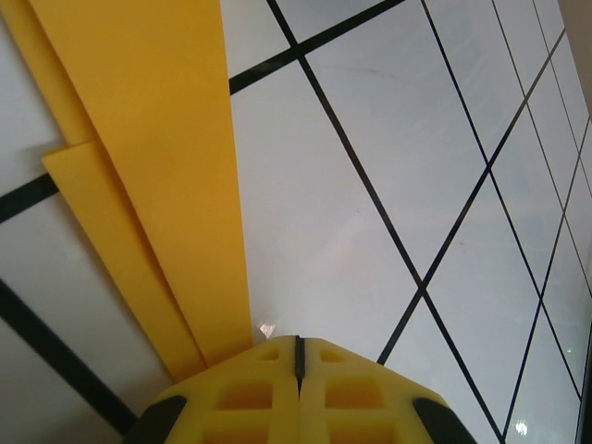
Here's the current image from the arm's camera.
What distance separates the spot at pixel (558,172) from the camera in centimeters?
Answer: About 29.6 cm
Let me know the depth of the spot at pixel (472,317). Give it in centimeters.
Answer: About 17.2 cm
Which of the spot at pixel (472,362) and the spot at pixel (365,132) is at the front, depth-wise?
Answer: The spot at pixel (365,132)
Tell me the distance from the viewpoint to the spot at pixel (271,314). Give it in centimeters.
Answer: About 9.8 cm
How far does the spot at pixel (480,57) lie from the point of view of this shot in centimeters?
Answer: About 21.5 cm
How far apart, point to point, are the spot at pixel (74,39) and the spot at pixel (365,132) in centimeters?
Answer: About 9.5 cm
